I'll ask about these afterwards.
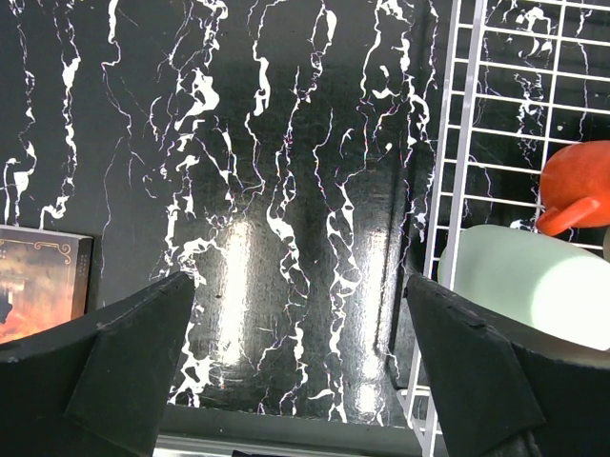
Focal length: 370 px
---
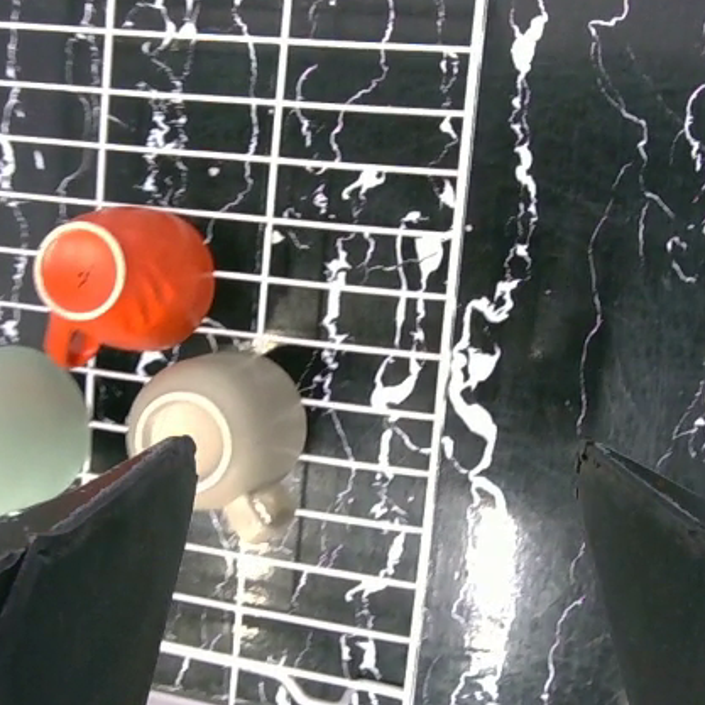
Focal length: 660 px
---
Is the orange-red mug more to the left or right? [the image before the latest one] right
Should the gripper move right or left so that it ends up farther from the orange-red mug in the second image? right
